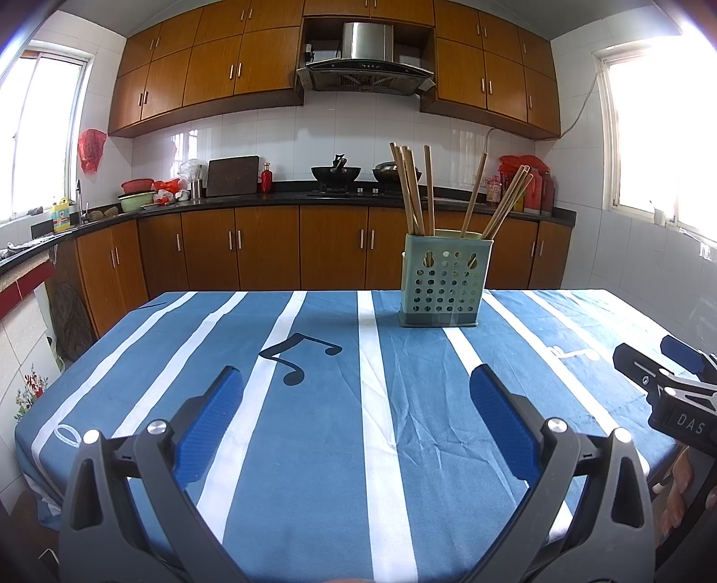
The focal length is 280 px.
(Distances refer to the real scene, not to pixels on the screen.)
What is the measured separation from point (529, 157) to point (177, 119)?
2.837 m

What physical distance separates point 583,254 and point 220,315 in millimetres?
2138

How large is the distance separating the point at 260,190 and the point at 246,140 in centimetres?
43.6

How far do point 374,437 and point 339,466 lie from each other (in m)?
0.045

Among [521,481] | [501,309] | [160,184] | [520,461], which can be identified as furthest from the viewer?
[160,184]

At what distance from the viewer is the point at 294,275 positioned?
157.0 centimetres

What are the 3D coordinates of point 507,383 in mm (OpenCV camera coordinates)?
(179, 109, 283)

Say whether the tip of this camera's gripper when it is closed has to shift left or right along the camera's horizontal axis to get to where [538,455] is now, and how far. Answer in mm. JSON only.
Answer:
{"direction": "right", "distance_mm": 52}

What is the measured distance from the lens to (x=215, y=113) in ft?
5.149

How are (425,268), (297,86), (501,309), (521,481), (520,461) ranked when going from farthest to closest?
(297,86) > (501,309) > (425,268) > (521,481) > (520,461)

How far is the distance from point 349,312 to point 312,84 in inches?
71.94

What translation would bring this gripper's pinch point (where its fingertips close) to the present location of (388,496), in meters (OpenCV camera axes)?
(0.023, 0.118, 0.034)

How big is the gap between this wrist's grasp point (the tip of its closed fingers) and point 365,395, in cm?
16.5

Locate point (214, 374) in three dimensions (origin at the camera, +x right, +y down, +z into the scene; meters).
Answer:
(-0.175, 0.100, 0.295)

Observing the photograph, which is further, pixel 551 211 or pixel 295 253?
pixel 551 211

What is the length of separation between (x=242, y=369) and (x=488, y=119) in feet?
7.295

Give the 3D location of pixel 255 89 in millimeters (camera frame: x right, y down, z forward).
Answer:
(-644, -1278, 1298)

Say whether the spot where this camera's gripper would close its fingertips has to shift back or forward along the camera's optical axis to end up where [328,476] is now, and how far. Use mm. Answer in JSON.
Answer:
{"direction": "forward", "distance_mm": 52}

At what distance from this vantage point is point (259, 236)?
1.464 m

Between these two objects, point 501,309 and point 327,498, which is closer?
point 327,498

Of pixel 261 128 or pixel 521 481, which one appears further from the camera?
pixel 261 128

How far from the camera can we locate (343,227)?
148.5cm

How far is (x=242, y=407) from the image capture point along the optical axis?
0.818ft

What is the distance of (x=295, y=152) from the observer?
180.7 centimetres

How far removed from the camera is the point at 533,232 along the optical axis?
1.553m

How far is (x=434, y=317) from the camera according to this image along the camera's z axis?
0.416 meters

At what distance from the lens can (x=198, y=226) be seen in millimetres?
1403
